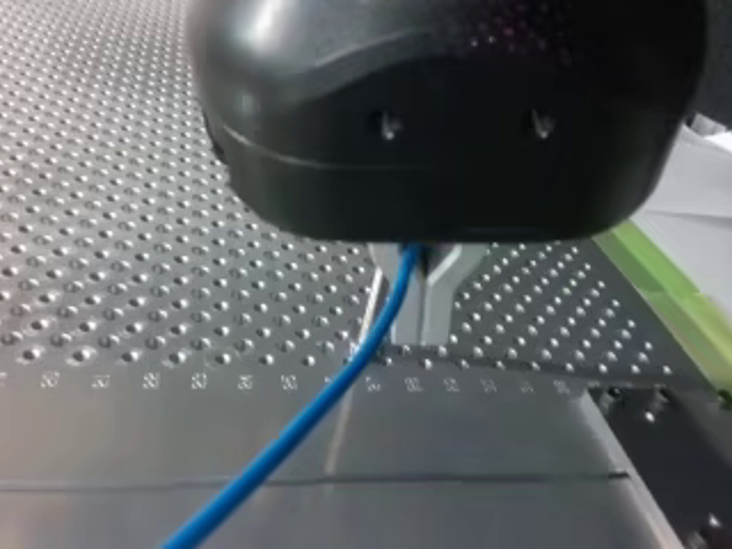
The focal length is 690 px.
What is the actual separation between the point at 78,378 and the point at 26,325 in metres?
0.043

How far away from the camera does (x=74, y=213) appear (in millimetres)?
397

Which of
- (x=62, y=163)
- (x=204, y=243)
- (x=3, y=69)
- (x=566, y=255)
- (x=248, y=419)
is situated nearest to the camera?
(x=248, y=419)

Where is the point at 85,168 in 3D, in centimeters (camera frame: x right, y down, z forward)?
(-17.5, -6.6, 43.9)

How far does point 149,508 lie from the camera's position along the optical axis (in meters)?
0.248

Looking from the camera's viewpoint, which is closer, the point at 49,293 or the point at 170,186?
the point at 49,293

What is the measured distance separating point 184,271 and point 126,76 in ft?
0.914

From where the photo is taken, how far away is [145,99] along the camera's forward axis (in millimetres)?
545

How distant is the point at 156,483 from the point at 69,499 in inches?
1.17

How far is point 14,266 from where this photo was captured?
345 millimetres

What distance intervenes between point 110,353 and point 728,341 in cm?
35.1

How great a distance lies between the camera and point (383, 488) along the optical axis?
276 millimetres

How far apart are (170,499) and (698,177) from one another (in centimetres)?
61.4

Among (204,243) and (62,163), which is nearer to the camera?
(204,243)

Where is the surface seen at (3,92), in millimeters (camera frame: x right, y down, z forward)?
(-260, -130, 505)

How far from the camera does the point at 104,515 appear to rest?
0.242 metres

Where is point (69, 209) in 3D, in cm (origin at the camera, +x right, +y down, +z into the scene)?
(-16.8, -3.7, 39.8)

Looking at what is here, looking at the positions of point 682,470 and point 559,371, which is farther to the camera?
point 559,371

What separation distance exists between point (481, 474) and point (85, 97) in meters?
0.415

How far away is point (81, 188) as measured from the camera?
419 mm

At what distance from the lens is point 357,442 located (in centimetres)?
29.3

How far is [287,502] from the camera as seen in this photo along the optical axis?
26.1cm

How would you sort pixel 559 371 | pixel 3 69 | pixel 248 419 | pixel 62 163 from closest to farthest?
pixel 248 419 → pixel 559 371 → pixel 62 163 → pixel 3 69
